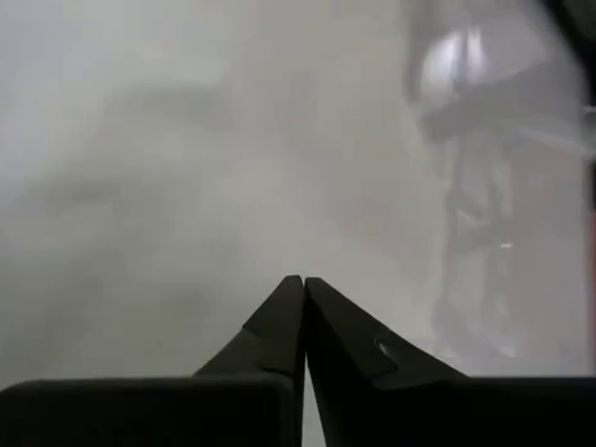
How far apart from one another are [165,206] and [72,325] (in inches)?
1.71

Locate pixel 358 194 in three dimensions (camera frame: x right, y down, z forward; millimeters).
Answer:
(28, -14, 190)

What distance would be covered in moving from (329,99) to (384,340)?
0.472ft

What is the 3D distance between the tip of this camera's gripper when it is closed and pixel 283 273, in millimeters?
41

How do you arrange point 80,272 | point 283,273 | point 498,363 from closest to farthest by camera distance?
point 80,272 < point 283,273 < point 498,363

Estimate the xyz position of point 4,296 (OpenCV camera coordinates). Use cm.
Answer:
(-7.0, 1.7, 9.0)

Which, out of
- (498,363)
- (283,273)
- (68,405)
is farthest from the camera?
(498,363)

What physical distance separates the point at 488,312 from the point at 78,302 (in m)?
0.227

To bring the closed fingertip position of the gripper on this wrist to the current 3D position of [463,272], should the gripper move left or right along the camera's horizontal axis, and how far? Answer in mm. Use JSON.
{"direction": "right", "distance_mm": 94}

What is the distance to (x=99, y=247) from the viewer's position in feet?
0.353

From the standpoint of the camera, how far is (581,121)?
0.456m

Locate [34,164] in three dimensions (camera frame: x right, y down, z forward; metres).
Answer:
(-0.069, -0.016, 0.100)

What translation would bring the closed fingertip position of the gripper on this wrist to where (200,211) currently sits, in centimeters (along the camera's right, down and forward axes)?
(-3.4, -2.4, 2.2)

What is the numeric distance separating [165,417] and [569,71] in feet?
1.826

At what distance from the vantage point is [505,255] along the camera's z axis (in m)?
0.279

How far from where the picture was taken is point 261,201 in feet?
0.495

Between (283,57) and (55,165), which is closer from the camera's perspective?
(55,165)

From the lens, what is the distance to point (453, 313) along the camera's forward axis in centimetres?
22.3

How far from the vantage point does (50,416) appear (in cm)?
3.4

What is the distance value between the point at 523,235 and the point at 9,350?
1.044 ft

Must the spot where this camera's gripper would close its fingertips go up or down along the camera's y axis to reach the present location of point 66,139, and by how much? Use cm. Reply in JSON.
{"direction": "up", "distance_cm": 4.4}

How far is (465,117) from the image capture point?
28.4 centimetres

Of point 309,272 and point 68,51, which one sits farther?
point 309,272

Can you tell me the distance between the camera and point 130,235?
0.375ft

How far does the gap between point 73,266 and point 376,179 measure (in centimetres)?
14.4

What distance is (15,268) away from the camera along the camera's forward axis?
9.3 centimetres

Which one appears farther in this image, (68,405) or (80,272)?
(80,272)
